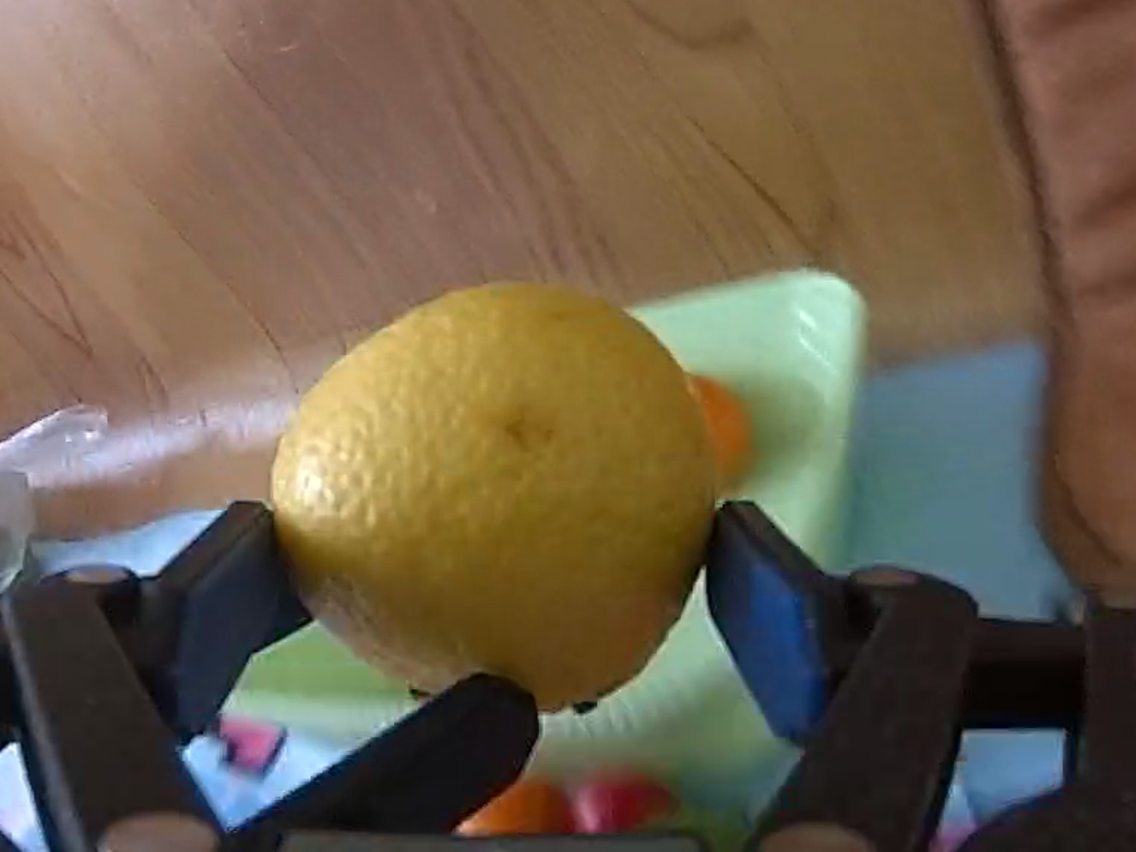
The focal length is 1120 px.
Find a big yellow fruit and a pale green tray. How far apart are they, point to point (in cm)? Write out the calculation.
Big yellow fruit: pixel (493, 487), depth ≈ 11.3 cm
Pale green tray: pixel (782, 337), depth ≈ 33.0 cm
Gap in the image plane ≈ 8.9 cm
Depth gap = 33.0 - 11.3 = 21.7 cm
Straight-line distance = sqrt(gap in the image plane^2 + depth gap^2) = sqrt(8.9^2 + 21.7^2) = 23.5 cm
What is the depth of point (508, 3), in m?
0.37
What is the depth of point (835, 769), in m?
0.06
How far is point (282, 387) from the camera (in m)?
0.52
